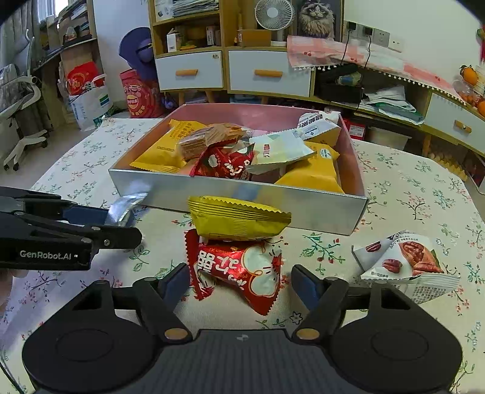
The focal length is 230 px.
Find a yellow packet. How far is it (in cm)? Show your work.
Pixel: (219, 218)
Edges: (191, 216), (288, 224)
Apparent size = sqrt((288 - 191)^2 + (224 - 216)^2) = 97 px
Real size: about 5.7 cm
Distance = focal length * real size / apparent size = 230 * 5.7 / 97 = 13.5 cm
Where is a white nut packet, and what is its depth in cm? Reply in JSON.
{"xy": [408, 263], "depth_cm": 11.8}
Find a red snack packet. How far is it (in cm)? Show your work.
Pixel: (216, 163)
Edges: (199, 158), (251, 161)
Apparent size = sqrt((251 - 199)^2 + (161 - 158)^2) = 52 px
Real size: about 4.5 cm
Distance = focal length * real size / apparent size = 230 * 4.5 / 52 = 19.9 cm
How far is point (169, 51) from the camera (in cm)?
85.2
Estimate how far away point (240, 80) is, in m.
0.874
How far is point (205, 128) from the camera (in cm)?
22.3
